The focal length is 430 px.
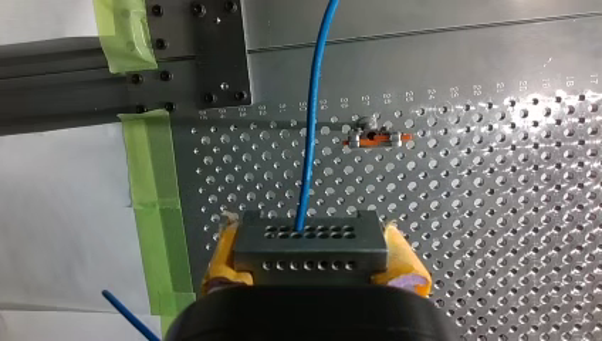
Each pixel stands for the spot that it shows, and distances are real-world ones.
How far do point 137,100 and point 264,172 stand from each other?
14.6 centimetres

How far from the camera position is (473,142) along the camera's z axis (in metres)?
0.40

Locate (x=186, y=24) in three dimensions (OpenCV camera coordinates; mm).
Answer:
(-111, -150, 409)

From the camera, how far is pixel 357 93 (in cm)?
40.3

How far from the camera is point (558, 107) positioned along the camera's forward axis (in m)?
0.39

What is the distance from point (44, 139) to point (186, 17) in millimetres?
197

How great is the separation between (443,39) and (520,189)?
0.16 m

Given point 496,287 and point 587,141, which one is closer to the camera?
point 587,141

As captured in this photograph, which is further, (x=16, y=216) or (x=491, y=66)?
(x=16, y=216)

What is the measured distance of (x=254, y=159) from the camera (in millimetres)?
424

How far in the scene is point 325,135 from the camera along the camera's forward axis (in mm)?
413

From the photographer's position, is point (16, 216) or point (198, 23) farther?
point (16, 216)

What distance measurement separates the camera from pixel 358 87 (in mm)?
402

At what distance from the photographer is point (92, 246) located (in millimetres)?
460

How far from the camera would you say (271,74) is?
0.41 m

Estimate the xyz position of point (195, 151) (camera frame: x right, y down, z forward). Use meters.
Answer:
(-0.109, -0.031, 0.431)

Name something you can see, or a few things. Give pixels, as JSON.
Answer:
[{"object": "dark grey rectangular connector block", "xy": [310, 249]}]

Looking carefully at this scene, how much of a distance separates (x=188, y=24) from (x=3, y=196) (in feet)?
0.91
